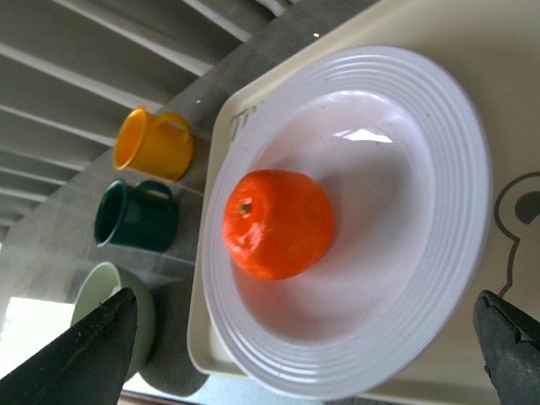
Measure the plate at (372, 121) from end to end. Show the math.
True size ≈ 20.8 cm
Endpoints: (257, 380), (435, 63)
Apparent size = sqrt((435 - 257)^2 + (380 - 63)^2) = 364 px
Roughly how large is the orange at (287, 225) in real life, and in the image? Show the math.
True size ≈ 7.2 cm
Endpoints: (223, 225), (333, 225)
Apparent size = 333 - 223 = 110 px
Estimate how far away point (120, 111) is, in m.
0.647
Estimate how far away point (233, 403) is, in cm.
30.9
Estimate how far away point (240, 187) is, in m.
0.268
